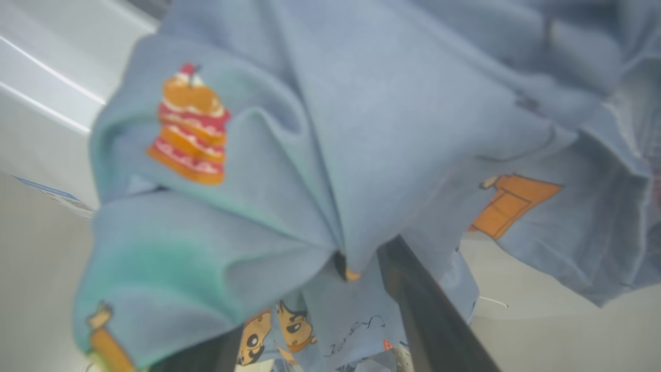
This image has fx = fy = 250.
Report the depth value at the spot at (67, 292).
I'd estimate 31.1cm.
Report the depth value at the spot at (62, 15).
I'd estimate 8.7cm.
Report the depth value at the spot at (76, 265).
I'd estimate 32.7cm.
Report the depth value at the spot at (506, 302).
I'd estimate 28.7cm.
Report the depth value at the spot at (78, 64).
I'd estimate 10.6cm.
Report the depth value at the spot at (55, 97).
I'd estimate 11.8cm.
